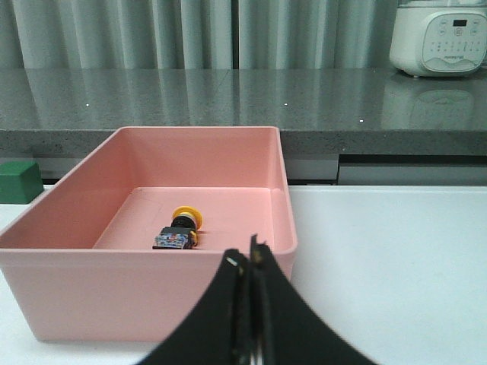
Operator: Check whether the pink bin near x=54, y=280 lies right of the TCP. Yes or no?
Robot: No.
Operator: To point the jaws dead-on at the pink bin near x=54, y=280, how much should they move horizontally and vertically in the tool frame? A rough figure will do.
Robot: Go 15 cm left and 11 cm down.
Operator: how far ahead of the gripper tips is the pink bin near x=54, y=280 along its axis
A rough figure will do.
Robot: Around 15 cm forward.
